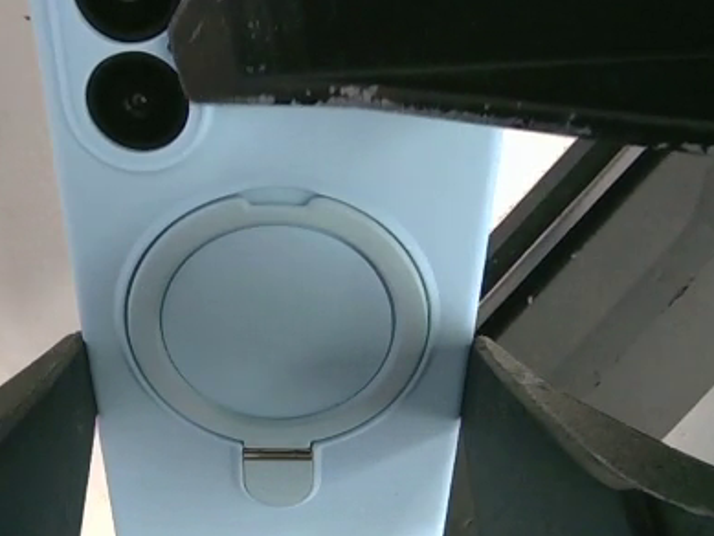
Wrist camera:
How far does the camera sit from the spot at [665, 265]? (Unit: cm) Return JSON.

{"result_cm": 31.8}

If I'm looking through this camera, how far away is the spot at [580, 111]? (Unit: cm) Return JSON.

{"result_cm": 8.3}

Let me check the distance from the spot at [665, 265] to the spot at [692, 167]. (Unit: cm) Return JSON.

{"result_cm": 4.2}

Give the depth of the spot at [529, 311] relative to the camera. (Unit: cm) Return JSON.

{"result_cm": 29.4}

